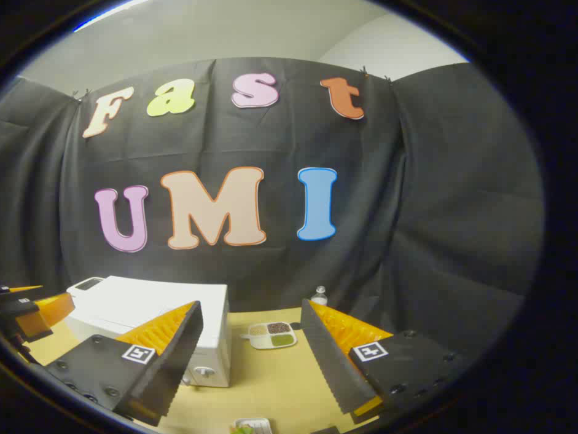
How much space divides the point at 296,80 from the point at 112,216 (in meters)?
1.002

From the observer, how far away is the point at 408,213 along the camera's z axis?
78.5 cm

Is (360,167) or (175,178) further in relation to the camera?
(360,167)

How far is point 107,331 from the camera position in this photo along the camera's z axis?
20.0 cm

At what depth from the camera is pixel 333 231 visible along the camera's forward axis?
0.774 metres

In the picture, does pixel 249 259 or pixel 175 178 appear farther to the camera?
pixel 249 259

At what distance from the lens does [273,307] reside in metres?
0.761

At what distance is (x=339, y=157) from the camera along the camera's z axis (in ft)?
2.443

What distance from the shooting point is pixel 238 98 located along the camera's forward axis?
0.623m

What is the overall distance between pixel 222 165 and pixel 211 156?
54 millimetres

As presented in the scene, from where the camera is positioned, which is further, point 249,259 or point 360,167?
point 360,167

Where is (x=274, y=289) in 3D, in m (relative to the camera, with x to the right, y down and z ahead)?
(-0.050, 0.332, 0.750)

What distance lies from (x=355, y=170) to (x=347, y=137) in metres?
0.163

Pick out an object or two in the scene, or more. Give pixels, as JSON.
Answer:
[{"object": "wooden table", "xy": [276, 376]}, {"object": "microwave", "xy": [152, 315]}]

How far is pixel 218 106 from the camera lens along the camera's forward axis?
60.9cm

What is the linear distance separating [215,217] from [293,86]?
0.700 m

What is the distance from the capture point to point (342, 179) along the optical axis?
757 mm

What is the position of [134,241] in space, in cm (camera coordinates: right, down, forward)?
(-56.0, 10.4, 55.7)
